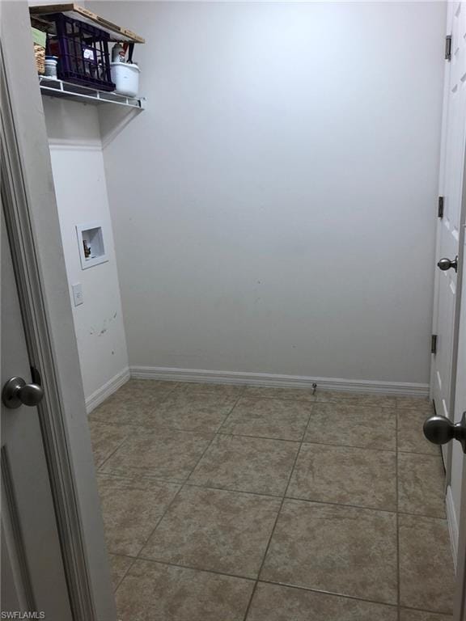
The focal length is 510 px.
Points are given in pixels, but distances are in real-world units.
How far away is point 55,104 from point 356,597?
8.54 ft

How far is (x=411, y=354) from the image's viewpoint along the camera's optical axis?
2945mm

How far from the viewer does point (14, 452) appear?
1048mm

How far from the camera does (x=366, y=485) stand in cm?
218

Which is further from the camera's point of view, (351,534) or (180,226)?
(180,226)

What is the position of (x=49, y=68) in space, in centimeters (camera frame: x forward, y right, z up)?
(234, -85, 112)

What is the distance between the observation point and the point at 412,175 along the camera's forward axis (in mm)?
2695

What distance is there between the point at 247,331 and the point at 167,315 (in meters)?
0.55

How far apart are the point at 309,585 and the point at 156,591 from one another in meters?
0.51

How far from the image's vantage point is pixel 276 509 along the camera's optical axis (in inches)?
81.6

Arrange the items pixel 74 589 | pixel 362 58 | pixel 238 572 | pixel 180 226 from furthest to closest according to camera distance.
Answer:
pixel 180 226 > pixel 362 58 > pixel 238 572 > pixel 74 589

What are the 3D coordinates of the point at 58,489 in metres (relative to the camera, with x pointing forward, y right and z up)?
(1.18, -0.41, -0.42)

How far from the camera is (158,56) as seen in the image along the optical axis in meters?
2.89

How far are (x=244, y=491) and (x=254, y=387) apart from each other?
43.0 inches

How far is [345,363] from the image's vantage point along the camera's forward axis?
10.1ft

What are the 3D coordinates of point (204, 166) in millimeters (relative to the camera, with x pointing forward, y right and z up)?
(2986, -170, 854)

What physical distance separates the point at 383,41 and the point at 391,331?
5.08 feet

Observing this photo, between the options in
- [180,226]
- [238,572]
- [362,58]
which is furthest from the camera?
[180,226]

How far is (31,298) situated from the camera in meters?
1.07

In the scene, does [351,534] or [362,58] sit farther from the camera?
[362,58]

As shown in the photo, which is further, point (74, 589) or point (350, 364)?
point (350, 364)

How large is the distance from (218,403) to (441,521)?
1.44 m

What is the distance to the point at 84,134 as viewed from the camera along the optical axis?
2.92 meters
